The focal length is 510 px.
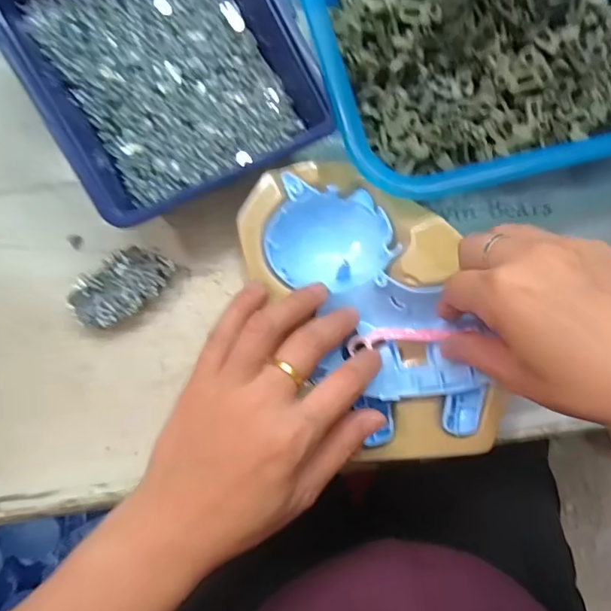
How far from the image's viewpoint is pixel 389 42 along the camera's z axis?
31.9cm

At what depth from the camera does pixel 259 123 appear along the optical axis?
1.103 ft

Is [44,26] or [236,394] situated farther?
[44,26]

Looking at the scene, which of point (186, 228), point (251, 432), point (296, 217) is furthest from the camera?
point (186, 228)

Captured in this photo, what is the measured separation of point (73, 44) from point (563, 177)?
1.090 feet

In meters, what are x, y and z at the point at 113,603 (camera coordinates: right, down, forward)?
(-0.082, 0.133, 0.241)

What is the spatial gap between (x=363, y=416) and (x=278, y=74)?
0.731ft

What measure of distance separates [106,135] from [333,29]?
0.152 meters

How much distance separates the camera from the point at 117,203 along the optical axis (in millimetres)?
299

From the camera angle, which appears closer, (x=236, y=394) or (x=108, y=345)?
(x=236, y=394)

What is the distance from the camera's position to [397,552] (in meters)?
0.392

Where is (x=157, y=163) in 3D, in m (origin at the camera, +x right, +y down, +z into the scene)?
(-0.086, -0.086, 0.336)

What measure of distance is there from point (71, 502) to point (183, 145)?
222 millimetres

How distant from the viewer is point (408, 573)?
14.36 inches

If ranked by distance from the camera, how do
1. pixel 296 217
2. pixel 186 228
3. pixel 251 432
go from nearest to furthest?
pixel 251 432 → pixel 296 217 → pixel 186 228

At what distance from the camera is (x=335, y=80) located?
0.304 metres

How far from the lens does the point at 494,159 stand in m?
0.322

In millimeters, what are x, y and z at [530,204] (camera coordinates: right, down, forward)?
(167, -74, 356)

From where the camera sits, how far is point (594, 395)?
195 mm

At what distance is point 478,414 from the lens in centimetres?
29.8

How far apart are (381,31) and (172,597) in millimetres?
328

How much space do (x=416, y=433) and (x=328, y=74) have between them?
8.53 inches

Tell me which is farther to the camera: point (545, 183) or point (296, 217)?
point (545, 183)
